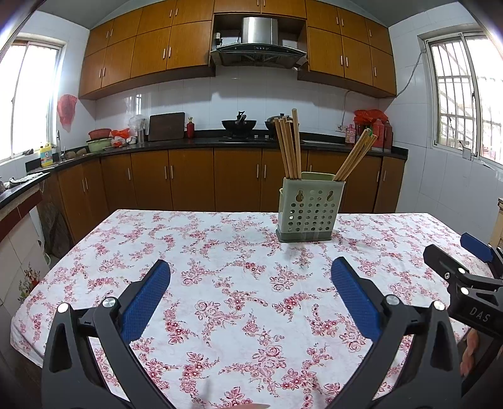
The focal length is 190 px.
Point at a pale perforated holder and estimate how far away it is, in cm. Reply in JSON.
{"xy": [310, 200], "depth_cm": 38.1}
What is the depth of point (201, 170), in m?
1.503
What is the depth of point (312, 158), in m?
1.516
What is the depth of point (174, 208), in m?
1.611
